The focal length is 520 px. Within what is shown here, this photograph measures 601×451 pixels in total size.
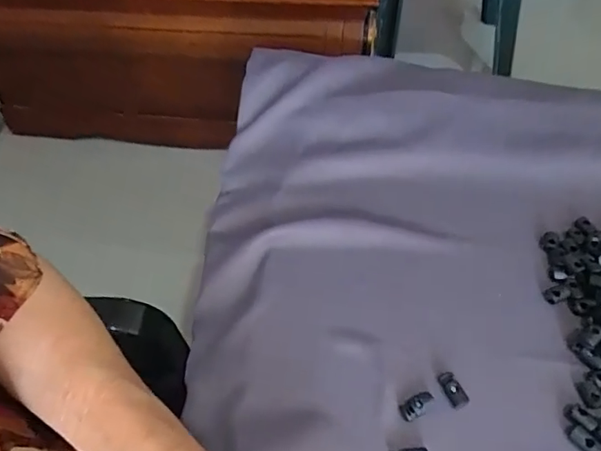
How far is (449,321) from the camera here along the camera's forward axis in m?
0.36

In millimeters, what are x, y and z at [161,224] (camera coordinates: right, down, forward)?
(-377, -4, 1416)

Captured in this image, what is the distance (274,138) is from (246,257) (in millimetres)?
126

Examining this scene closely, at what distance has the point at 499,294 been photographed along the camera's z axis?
36.7 cm

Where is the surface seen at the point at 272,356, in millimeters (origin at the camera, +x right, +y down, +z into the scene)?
(-18, 83, 335)

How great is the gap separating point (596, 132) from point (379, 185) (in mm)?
200

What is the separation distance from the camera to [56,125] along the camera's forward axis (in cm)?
136.5

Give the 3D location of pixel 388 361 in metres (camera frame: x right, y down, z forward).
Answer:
(0.056, 0.087, 0.335)

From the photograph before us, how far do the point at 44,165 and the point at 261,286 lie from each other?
1233 millimetres

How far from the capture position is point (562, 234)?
0.39 metres

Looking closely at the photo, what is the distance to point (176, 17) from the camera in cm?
101.8

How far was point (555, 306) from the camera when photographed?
1.169 ft

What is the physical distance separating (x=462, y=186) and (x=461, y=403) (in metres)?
0.18

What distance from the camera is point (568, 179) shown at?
41.9cm

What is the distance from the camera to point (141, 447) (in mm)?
258

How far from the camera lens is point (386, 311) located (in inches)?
14.09

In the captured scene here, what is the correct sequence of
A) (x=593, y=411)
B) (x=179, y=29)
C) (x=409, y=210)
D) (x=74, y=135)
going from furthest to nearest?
1. (x=74, y=135)
2. (x=179, y=29)
3. (x=409, y=210)
4. (x=593, y=411)

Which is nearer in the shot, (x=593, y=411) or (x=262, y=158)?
(x=593, y=411)

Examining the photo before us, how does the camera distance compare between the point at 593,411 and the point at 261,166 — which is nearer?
the point at 593,411

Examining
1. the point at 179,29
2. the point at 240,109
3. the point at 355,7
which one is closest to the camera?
the point at 240,109

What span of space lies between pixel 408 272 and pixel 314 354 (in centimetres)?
9.6

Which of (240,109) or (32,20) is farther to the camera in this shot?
(32,20)

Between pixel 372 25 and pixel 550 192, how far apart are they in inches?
26.90
